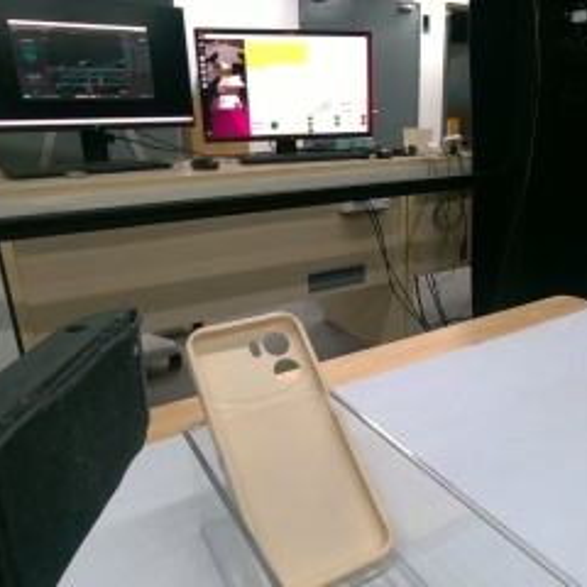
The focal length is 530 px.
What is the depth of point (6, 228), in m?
0.96
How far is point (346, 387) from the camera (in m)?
0.51
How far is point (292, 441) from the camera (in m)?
0.33
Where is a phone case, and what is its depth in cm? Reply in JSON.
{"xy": [299, 485], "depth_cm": 31.2}
